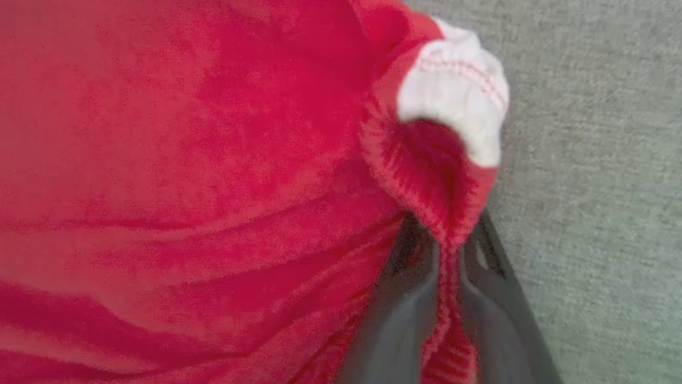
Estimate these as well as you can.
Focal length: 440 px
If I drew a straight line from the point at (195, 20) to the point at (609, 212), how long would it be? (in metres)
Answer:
Close to 0.100 m.
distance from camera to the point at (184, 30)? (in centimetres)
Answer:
The camera is 10.7 cm from the point at (184, 30).
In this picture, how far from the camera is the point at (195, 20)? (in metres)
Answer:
0.105 m or so.
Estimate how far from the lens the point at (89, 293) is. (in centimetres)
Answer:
Maybe 12.1 cm.
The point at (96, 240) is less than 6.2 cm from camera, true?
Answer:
no
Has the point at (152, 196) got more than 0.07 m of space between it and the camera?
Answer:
yes
